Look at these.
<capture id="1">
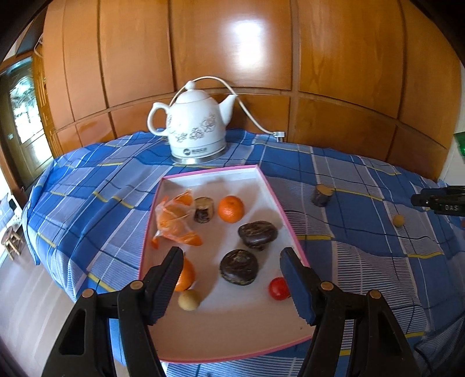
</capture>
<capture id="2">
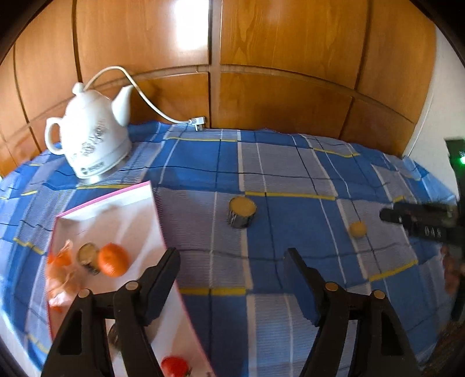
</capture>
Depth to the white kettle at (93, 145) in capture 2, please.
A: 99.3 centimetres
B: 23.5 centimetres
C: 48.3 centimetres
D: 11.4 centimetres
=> B
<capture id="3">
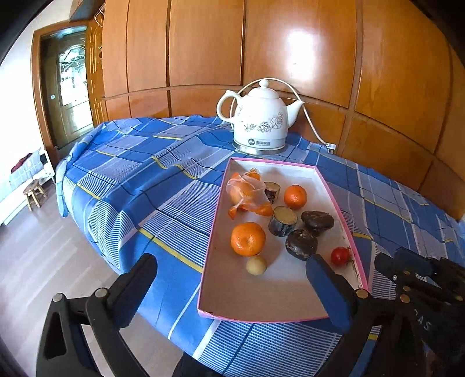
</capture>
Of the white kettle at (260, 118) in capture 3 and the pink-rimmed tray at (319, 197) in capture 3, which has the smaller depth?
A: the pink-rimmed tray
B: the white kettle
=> A
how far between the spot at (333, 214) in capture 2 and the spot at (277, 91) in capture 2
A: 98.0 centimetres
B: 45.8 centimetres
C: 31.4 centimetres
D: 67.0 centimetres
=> C
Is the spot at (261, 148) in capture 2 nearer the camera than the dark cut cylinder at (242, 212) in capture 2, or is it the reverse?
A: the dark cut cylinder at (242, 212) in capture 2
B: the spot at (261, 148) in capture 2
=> A
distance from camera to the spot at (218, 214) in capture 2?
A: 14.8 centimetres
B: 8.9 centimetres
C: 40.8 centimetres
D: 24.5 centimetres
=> D
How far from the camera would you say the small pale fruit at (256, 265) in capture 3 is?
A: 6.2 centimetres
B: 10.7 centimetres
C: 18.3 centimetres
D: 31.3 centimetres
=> C
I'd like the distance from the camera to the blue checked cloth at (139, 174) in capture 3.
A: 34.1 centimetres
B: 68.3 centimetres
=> A
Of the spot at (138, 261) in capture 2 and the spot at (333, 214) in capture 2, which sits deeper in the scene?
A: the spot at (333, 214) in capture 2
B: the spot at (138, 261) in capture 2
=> A
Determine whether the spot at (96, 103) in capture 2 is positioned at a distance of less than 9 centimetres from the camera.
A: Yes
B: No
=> B
